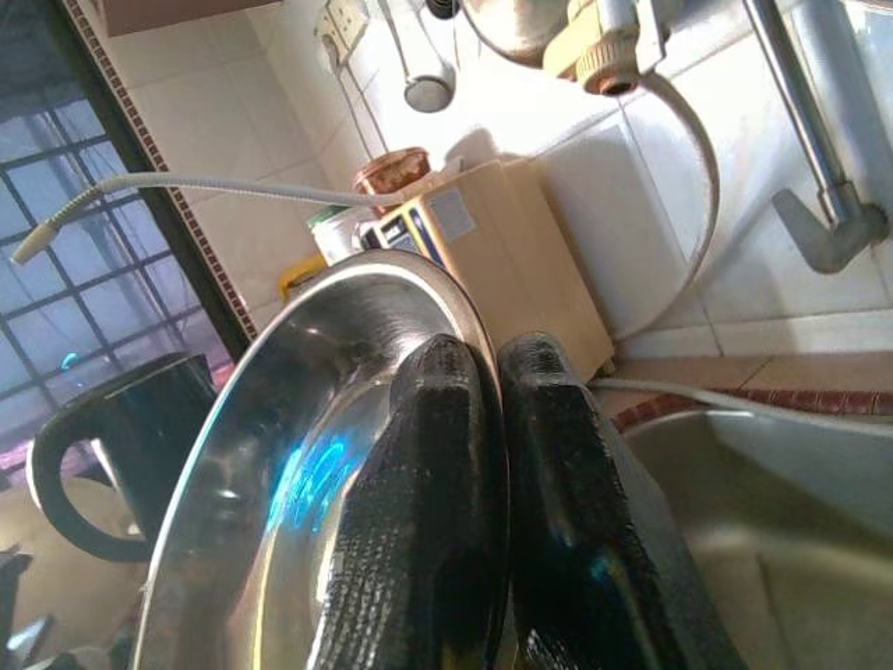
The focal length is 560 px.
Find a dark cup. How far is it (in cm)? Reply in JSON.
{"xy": [149, 452], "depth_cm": 61.3}
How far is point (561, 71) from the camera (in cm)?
29.6
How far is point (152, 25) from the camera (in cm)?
94.3
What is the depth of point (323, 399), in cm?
19.3
